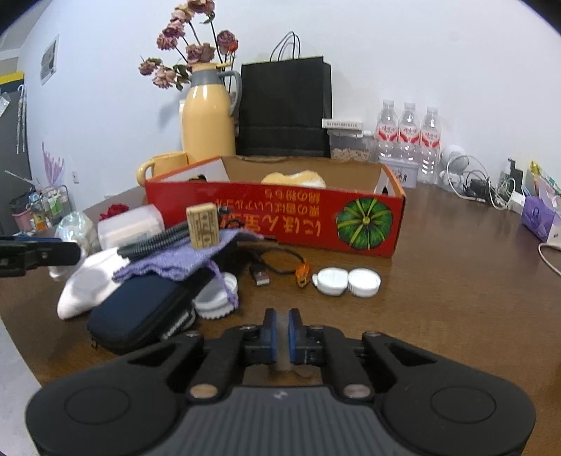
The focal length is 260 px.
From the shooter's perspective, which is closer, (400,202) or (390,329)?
(390,329)

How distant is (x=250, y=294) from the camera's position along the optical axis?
0.717 feet

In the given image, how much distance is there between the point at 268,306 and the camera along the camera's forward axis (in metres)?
0.20

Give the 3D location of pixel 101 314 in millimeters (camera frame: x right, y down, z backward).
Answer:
(-122, 42, -142)

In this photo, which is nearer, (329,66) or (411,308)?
(411,308)

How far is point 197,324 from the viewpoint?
0.18m

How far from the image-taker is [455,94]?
0.51 meters

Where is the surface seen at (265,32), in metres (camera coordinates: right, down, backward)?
(-0.050, -0.704, -0.606)

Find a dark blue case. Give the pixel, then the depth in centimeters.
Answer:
[140, 316], 14.2 centimeters

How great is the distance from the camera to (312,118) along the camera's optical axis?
23.78 inches

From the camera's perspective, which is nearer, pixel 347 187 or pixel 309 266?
pixel 309 266

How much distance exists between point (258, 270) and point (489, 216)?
51.2 centimetres

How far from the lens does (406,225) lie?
360 millimetres

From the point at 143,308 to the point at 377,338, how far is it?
13.7cm

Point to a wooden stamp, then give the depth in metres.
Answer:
(202, 226), 0.189 metres

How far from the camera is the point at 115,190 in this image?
1.17 m

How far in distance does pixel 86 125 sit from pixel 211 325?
1598 mm

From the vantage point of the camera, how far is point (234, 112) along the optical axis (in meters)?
0.58

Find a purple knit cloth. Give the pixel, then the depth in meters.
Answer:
[182, 261], 0.169 meters

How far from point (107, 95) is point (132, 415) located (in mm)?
1473
